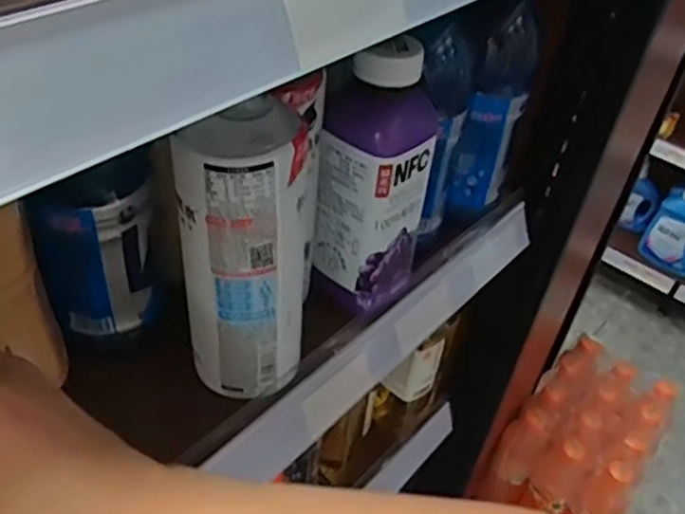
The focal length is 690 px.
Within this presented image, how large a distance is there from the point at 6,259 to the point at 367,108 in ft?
0.682

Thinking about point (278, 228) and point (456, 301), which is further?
point (456, 301)

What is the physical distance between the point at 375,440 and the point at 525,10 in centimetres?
50.0

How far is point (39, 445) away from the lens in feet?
0.768

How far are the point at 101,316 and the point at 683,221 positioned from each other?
196.7 cm

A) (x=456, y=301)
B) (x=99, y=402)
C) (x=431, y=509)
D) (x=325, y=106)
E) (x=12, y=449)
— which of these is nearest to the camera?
(x=12, y=449)

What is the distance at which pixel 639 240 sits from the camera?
216.5 centimetres

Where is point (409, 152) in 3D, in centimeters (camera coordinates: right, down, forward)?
(4.0, -6.3, 41.2)

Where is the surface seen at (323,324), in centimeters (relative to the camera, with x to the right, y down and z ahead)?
(-1.4, 4.8, 49.2)

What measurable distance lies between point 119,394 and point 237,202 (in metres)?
0.206

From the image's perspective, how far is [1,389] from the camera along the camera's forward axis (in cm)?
23.4

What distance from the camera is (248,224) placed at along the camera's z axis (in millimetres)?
332

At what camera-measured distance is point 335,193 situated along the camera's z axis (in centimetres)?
43.5

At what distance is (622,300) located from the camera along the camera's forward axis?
7.252ft

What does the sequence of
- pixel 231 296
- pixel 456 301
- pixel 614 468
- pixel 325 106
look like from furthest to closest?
pixel 614 468, pixel 456 301, pixel 325 106, pixel 231 296

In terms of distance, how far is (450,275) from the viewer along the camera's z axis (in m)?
0.541

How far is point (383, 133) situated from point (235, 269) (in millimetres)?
122

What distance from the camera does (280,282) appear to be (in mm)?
365

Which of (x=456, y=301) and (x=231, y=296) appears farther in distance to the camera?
(x=456, y=301)

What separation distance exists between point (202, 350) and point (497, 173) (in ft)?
0.899

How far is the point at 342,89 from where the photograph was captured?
1.310ft

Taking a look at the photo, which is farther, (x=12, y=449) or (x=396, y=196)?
(x=396, y=196)

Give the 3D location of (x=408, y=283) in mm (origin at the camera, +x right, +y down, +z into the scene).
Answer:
(48, 19, 504)
